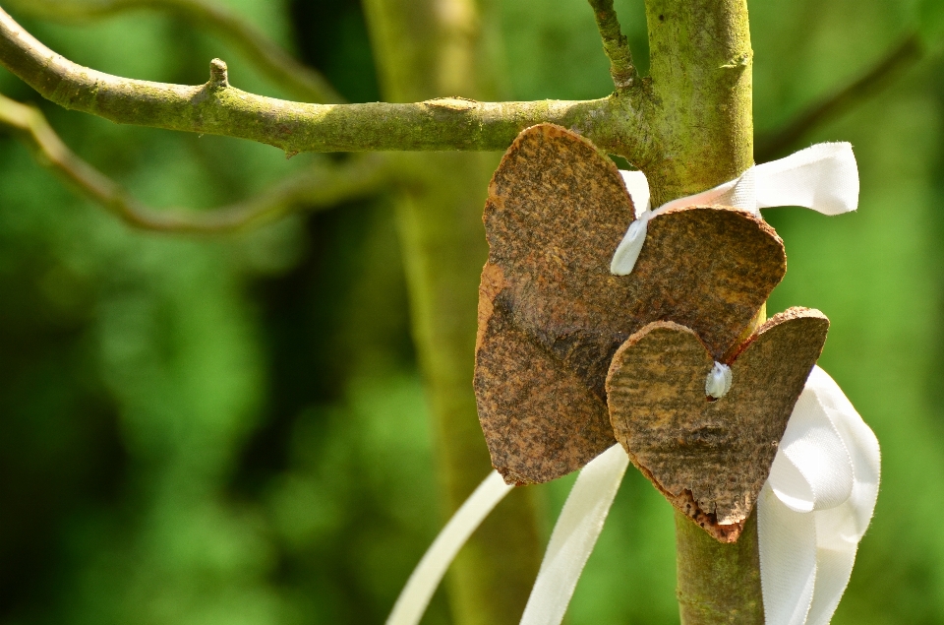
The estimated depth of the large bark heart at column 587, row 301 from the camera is 32.8 cm.
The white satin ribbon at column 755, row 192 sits 33.5 cm from the camera.
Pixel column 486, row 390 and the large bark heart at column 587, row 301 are 3.3 cm apart.
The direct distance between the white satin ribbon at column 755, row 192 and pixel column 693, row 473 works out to 7.2 cm.
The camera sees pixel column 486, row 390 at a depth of 33.2 cm.
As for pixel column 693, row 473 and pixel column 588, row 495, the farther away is pixel column 588, row 495.
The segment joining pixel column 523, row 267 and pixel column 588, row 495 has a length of 8.2 cm.
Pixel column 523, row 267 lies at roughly 33.1 cm from the camera.
